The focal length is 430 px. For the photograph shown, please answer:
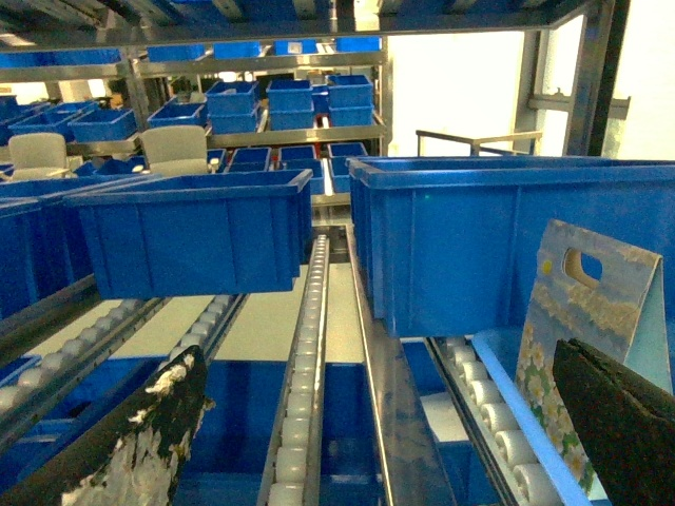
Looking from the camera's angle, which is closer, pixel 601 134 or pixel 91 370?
pixel 91 370

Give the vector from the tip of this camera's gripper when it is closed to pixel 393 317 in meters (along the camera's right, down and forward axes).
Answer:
(0.038, 0.033, 0.331)

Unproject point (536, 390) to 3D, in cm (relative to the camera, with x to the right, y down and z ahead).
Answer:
(14.5, 9.8, 32.6)

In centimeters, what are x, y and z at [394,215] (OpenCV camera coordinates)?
(4.4, -4.4, 39.8)

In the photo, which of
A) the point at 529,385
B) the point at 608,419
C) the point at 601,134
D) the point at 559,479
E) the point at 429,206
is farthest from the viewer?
the point at 601,134

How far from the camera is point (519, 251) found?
0.418 meters

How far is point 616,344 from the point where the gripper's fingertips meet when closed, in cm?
20.0

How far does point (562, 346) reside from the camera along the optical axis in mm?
101

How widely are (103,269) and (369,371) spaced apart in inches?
19.17

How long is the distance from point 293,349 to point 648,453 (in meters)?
0.448

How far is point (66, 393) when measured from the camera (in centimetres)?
48.3

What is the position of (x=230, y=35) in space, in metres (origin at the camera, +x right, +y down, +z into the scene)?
(-0.245, -0.476, 0.881)

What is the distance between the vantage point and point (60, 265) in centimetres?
67.6

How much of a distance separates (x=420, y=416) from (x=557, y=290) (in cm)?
13.5

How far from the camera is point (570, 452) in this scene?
10.82 inches

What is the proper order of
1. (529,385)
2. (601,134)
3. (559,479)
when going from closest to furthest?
(559,479) < (529,385) < (601,134)

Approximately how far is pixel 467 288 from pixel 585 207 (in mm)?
136

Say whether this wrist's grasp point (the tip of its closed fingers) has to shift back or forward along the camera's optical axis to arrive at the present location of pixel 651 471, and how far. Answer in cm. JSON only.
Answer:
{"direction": "back", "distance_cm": 2.5}

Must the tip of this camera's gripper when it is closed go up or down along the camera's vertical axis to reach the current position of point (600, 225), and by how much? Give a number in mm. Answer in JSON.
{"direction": "up", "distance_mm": 60}

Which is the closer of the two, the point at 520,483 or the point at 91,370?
the point at 520,483

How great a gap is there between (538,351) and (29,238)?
67.4 centimetres

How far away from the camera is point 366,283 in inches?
24.07

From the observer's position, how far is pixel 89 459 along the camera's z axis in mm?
65

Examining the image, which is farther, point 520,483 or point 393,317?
point 393,317

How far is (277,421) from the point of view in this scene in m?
0.368

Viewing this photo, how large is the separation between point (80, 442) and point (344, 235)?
103.3cm

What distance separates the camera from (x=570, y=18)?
0.849 meters
